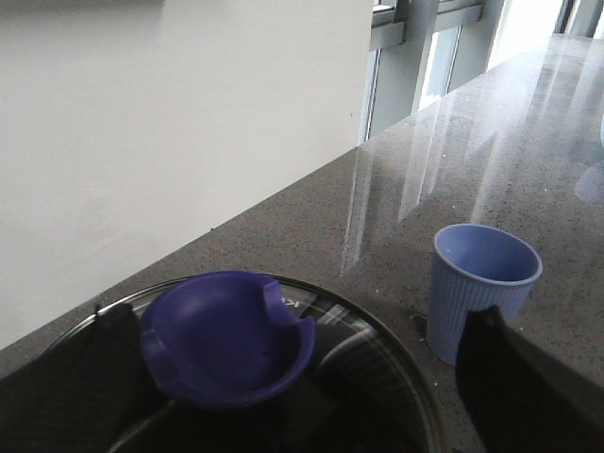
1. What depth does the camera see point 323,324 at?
24.7 centimetres, roughly.
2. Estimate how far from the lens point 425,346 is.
It's roughly 42.8 centimetres from the lens.
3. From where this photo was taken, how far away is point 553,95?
Around 122.6 centimetres.
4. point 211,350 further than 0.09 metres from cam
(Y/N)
Y
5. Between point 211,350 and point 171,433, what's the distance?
Approximately 7.6 centimetres.
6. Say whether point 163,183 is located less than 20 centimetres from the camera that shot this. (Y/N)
N
